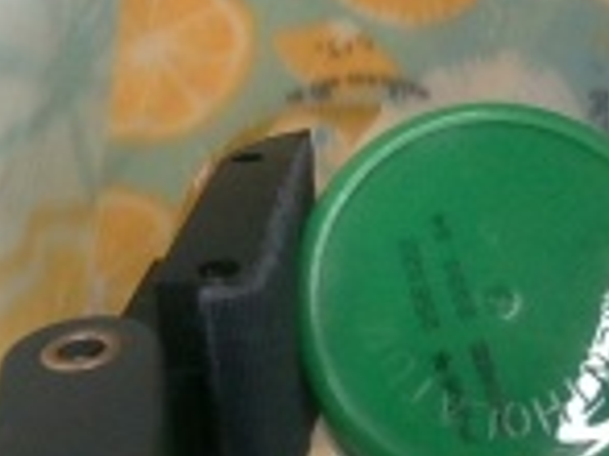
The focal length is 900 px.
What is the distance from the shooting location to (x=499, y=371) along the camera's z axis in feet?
0.257

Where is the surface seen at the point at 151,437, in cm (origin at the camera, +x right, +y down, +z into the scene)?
(-1.1, 1.5, 6.7)

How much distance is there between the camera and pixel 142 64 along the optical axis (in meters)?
0.227

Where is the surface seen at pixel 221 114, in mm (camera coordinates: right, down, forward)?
(-19, -27, 221)

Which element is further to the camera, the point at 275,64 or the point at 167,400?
the point at 275,64

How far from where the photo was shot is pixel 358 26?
231mm

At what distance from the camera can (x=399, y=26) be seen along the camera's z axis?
23.1 centimetres

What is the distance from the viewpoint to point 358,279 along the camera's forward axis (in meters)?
0.084

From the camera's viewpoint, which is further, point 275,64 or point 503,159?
point 275,64

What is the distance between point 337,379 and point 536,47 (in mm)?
169

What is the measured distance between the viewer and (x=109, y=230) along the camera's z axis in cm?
21.0

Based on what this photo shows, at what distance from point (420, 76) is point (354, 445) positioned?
0.159 metres

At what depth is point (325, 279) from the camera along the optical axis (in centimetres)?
8.5

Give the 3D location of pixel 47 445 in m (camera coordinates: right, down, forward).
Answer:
(-0.018, 0.016, 0.067)

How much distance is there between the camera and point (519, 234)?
83 mm

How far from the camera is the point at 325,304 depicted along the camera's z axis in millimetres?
84

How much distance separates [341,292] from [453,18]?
164 mm

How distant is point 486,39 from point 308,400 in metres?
0.163

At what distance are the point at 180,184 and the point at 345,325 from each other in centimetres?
13.6
